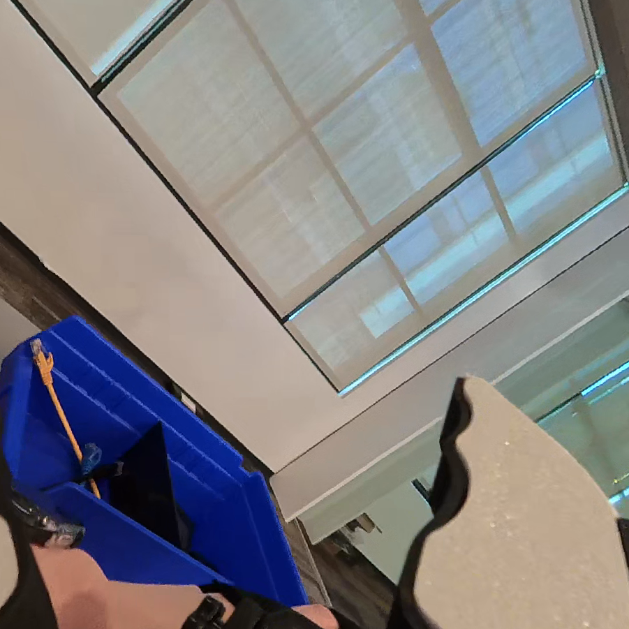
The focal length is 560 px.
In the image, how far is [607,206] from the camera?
12.474ft

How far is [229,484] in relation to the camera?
1.956 feet

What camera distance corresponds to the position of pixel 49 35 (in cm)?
242.9

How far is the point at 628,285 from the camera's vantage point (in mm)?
3587

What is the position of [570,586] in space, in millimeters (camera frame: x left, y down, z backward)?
(-32, 36, -74)

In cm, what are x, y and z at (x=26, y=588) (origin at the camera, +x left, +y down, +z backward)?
(3.6, 3.4, -6.1)

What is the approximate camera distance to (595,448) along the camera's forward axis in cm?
505.0

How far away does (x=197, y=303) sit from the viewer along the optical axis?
10.188ft

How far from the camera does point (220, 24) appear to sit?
8.770 feet

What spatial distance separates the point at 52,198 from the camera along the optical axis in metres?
2.602

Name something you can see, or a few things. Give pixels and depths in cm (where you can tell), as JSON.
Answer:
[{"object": "blue connector", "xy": [91, 454], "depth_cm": 47.5}, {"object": "blue bin", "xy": [132, 461], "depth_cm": 50.6}, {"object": "orange ethernet cord", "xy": [60, 403]}, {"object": "window", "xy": [314, 63]}]
